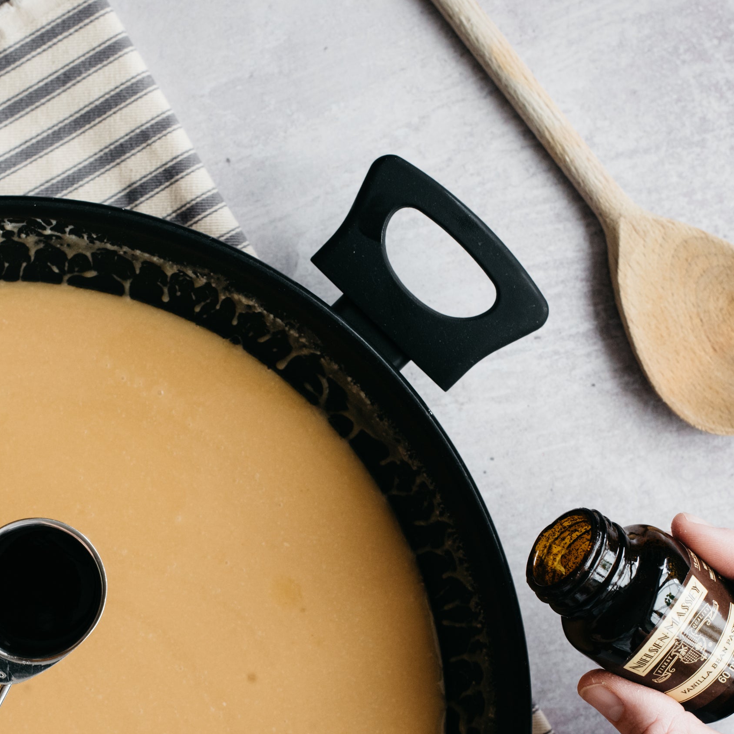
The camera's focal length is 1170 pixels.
The skillet handle located at (401, 305) measures 5.8 cm across.
The camera is separated from the metal measuring spoon located at (13, 631) by 32.5 cm.
Looking at the wooden spoon bowl located at (710, 326) and the amber glass bottle located at (650, 611), the camera sits closer to the amber glass bottle.
